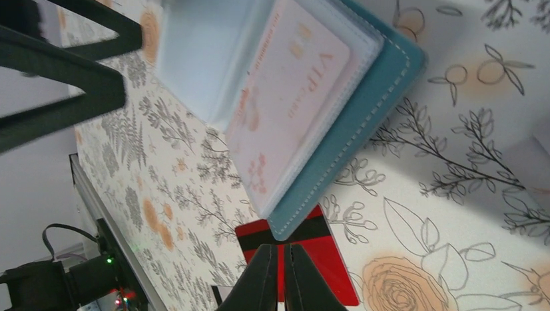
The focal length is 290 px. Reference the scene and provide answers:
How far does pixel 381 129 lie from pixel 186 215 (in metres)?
0.202

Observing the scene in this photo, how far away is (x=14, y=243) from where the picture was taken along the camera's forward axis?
2.116ft

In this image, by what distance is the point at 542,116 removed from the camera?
0.252 ft

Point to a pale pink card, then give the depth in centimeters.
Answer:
[289, 95], 11.9 centimeters

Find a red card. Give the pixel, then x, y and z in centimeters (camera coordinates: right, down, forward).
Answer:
(321,255), at (2.4, 5.2, 14.7)

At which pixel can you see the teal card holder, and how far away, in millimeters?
(368,95), 93 millimeters

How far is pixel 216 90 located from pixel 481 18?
0.389 ft

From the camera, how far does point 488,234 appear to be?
9.2 centimetres

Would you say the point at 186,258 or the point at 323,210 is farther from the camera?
the point at 186,258

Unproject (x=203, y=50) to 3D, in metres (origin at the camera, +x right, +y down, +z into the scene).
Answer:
(-0.038, -0.056, 0.152)

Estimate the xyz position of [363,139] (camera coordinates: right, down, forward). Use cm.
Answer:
(3.1, -0.5, 9.9)

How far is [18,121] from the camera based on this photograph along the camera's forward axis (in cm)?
11.0

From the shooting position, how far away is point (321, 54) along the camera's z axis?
0.102m

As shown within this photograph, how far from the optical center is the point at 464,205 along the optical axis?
0.312ft

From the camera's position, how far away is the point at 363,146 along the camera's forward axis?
118mm

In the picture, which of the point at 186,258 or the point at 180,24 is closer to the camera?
the point at 180,24

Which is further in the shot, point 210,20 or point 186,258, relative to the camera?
point 186,258

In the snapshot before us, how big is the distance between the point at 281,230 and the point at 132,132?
25.1 cm

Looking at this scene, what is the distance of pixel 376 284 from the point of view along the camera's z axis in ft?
0.415
